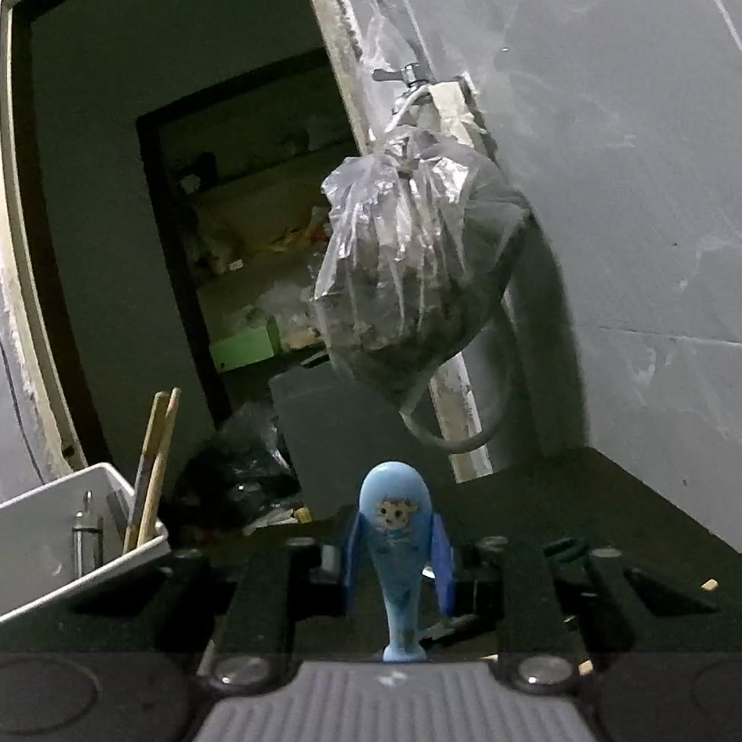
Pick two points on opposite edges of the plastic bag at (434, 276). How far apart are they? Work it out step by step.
True size ~ 19.6 cm
Edges: (331, 209), (492, 314)
Apparent size = sqrt((492 - 331)**2 + (314 - 209)**2) = 192 px
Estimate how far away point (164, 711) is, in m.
0.045
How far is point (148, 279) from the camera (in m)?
1.826
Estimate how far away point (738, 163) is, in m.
0.187
